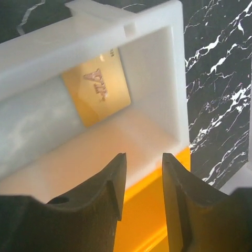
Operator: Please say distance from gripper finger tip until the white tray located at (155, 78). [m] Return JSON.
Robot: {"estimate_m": 0.059}
